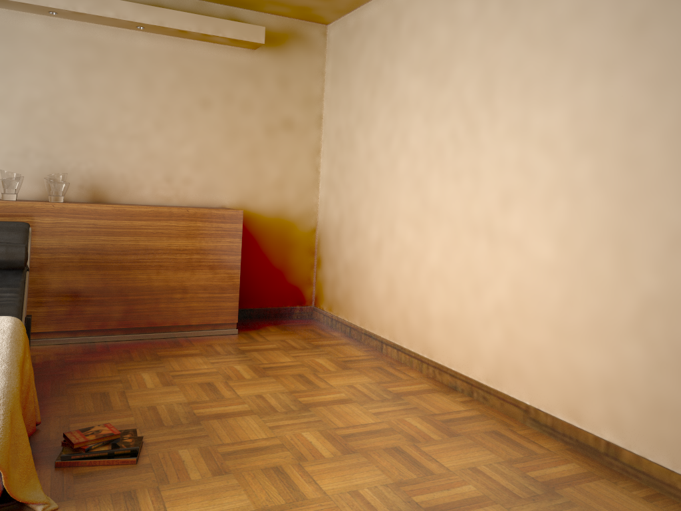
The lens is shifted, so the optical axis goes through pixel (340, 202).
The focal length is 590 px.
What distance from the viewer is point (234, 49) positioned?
4618 mm

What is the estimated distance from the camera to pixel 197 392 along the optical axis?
2970mm

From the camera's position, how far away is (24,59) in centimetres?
398

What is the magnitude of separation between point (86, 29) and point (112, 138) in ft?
2.56

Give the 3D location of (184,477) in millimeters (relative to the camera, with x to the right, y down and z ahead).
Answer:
(-552, 971, 2078)

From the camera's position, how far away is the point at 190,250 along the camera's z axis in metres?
4.07

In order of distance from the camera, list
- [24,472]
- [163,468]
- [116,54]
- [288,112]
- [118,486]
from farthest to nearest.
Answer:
[288,112] → [116,54] → [163,468] → [118,486] → [24,472]

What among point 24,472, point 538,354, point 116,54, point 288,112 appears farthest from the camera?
point 288,112

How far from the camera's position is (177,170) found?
445cm

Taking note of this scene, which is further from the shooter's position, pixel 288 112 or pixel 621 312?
pixel 288 112

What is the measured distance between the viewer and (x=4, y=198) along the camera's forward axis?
3680 millimetres

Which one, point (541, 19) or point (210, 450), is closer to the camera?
point (210, 450)

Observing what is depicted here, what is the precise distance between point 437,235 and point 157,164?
2204 millimetres

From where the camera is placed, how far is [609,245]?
2392mm

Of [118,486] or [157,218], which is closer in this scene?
[118,486]

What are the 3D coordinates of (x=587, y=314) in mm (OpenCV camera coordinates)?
(1041, 471, 2474)

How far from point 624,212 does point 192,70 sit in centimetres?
328

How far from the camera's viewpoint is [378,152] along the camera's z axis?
13.5 ft

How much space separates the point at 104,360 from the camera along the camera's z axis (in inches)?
135

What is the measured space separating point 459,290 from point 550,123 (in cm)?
105

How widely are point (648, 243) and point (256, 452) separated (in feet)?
5.64

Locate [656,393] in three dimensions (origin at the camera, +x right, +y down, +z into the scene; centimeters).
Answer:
(117, 71, 218)

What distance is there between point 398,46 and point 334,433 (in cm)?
250
